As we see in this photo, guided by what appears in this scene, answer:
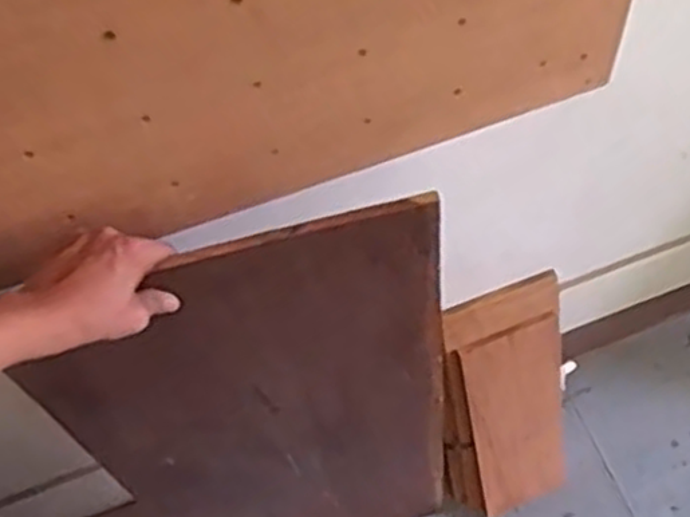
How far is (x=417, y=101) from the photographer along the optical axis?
0.782m

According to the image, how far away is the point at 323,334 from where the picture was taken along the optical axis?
89.0 centimetres

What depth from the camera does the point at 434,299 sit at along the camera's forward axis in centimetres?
88.5

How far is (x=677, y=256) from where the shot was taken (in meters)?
1.345

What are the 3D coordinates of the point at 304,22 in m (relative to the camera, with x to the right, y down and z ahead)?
(-0.024, -0.162, 0.667)

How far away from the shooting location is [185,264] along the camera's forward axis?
2.448 feet

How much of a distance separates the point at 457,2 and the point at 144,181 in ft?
0.922

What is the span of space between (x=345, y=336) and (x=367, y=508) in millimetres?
580

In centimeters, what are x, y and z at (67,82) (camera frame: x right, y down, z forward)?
(-17.6, -11.1, 64.1)

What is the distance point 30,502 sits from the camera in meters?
1.259

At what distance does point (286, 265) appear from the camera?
780 mm

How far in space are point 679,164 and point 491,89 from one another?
438 mm

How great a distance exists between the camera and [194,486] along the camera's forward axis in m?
1.113

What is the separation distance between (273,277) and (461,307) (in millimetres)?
474

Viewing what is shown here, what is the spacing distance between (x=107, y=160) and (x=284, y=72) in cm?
14.6

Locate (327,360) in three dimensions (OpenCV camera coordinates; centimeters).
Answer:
(-1.7, 10.7, 93.5)

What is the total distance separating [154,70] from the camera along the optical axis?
25.89 inches
